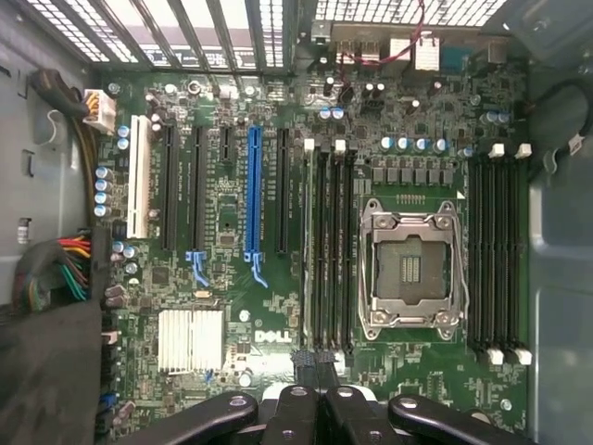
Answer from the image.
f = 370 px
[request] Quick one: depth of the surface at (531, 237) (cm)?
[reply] Approx. 27.3cm
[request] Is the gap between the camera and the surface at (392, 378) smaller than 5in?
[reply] No
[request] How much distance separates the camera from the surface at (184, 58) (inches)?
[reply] Approx. 9.9in
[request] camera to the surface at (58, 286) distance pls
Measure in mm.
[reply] Approx. 221mm
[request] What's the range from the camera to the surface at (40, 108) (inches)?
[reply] Approx. 8.4in
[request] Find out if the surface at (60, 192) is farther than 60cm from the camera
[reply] No
